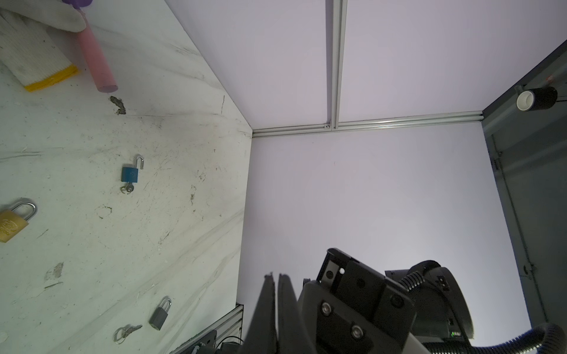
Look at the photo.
How far does the spot at x=331, y=173 lie from the point of view of this shot?
Approximately 87.6cm.
Does the spot at x=429, y=204 sit beyond the 100cm mark from the camera? Return a boolean.
False
Is the spot at x=338, y=25 less than 90cm out from the lens? Return a boolean.
True
Need the farther of the spot at x=60, y=254 and the spot at x=99, y=103 from the camera.
The spot at x=99, y=103.
What's the straight distance from the spot at x=331, y=173 over to the spot at x=262, y=89?
Approximately 43.3cm.
Can you estimate how far the spot at x=192, y=49 is from the spot at x=429, y=204?
Approximately 93.1cm.
